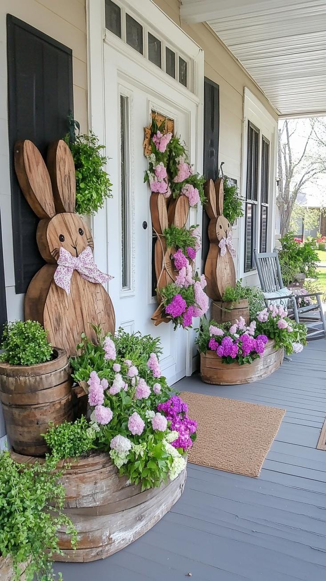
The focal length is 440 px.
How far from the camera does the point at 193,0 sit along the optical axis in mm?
3049

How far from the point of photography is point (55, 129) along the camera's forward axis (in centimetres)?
193

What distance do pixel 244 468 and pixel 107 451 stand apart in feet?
2.82

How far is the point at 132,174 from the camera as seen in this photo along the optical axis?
8.82ft

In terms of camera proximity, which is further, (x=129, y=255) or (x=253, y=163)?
(x=253, y=163)

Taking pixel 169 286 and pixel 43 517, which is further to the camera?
pixel 169 286

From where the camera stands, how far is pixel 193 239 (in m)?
3.13

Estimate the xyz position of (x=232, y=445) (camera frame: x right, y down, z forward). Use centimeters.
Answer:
(38, 86, 242)

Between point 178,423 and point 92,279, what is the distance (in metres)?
0.78

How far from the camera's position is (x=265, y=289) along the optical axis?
4.64 metres

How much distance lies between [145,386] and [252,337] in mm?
1851

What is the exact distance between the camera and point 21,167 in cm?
171

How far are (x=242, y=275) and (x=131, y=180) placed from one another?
263 centimetres

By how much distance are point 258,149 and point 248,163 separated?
548mm

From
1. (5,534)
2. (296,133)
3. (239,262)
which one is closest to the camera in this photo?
(5,534)

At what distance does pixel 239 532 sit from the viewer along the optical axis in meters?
1.74

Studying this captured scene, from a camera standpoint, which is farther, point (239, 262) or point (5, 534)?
point (239, 262)

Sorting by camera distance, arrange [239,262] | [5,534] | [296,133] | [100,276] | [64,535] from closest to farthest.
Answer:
1. [5,534]
2. [64,535]
3. [100,276]
4. [239,262]
5. [296,133]

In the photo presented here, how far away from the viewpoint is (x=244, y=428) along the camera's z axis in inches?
103

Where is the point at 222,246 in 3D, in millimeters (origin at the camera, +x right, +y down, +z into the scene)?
(524, -387, 3822)

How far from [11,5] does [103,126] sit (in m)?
0.71

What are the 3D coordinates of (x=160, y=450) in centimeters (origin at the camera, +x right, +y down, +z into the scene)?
(-1, 61, 165)

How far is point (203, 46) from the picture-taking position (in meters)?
3.56
